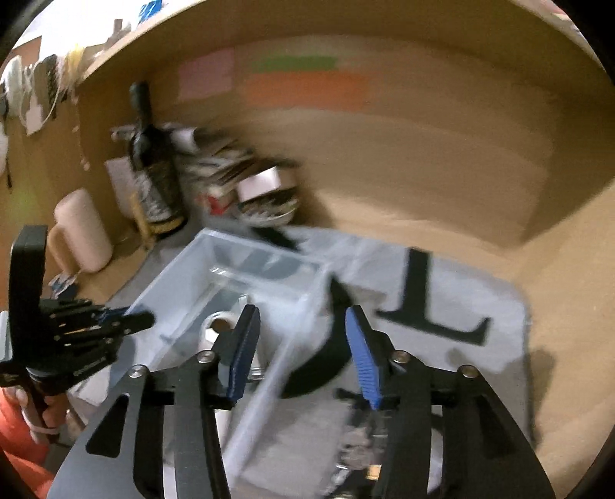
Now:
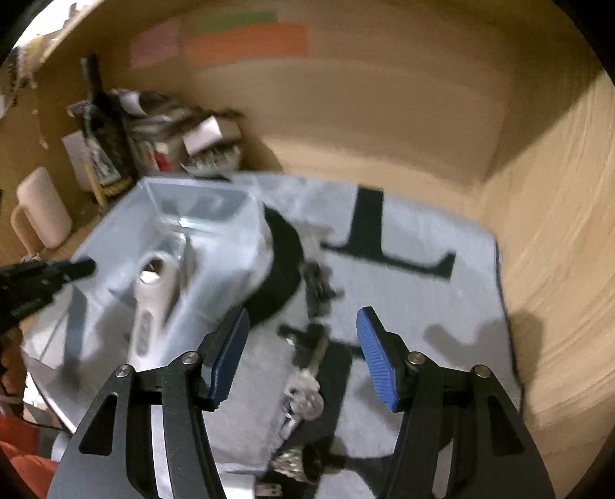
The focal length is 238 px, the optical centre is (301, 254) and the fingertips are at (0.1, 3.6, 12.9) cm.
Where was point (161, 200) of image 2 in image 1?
[216, 252]
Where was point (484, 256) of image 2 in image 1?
[516, 322]
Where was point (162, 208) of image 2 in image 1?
[217, 260]
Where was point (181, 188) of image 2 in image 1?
[238, 242]
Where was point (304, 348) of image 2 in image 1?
[358, 410]
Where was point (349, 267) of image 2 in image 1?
[399, 333]
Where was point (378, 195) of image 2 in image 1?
[426, 258]
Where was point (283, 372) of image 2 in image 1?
[339, 431]
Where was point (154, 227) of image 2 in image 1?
[208, 278]
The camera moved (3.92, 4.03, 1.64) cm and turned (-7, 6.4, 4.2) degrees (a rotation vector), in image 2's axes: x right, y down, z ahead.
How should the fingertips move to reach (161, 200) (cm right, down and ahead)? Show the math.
Match in image 1: (216, 252)
Lens distortion: too large to triangulate
Estimated depth ~ 25.6 cm
Right of the camera ~ -17.6 cm
Down from the camera ~ -6.8 cm
From the fingertips = (right, down, depth) - fingertips = (-17.6, -6.8, 25.6) - (0.1, 3.6, 12.9) = (-17.7, -10.4, 12.7) cm
Between the fingers? no
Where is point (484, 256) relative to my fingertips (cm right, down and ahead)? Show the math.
Match in image 1: (516, 322)
Lens distortion: too large to triangulate
Estimated depth ~ 24.4 cm
Right of the camera ~ 24.0 cm
Down from the camera ~ 0.2 cm
From the fingertips = (right, down, depth) - fingertips = (24.0, 0.2, 24.4) - (0.1, 3.6, 12.9) = (23.9, -3.4, 11.5) cm
Between the fingers? no
